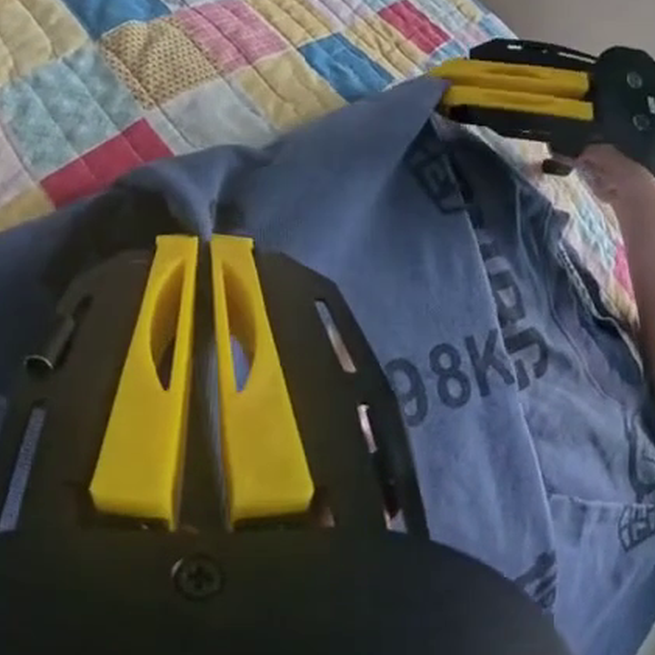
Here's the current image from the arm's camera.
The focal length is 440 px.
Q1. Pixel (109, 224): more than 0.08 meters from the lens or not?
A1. Yes

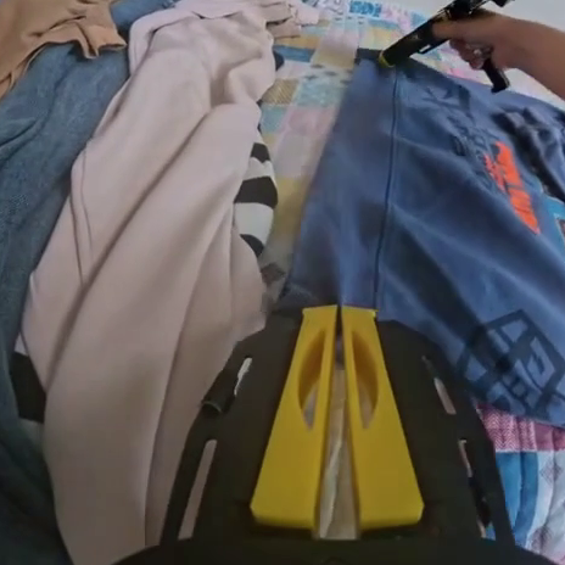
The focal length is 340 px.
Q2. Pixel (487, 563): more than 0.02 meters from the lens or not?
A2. Yes

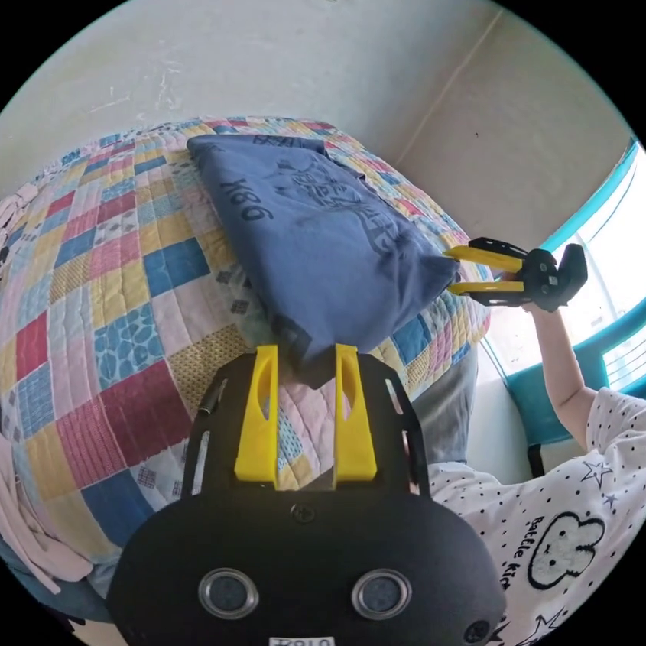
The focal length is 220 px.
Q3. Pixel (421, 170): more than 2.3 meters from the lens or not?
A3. No

